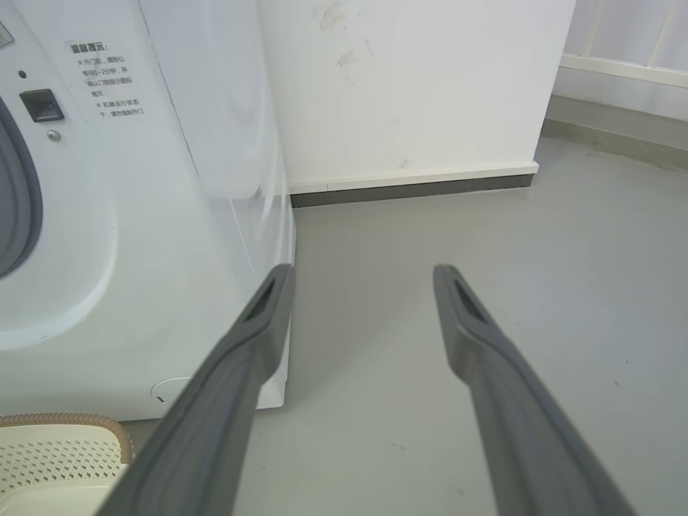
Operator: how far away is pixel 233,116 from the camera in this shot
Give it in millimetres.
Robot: 420 mm
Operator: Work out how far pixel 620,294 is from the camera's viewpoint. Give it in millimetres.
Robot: 686 mm
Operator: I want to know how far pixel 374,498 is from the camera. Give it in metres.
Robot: 0.473 m
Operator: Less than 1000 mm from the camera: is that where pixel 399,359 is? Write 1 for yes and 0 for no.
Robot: 1
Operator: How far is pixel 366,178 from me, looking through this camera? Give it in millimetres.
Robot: 957 mm
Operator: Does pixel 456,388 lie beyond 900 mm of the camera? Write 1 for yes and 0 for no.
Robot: 0
